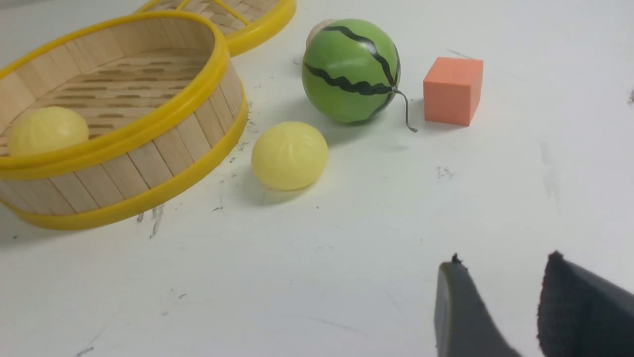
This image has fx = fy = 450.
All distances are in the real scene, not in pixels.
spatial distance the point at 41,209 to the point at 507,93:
37 centimeters
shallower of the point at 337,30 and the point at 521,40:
the point at 337,30
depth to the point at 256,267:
29 centimeters
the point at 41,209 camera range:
33 centimeters
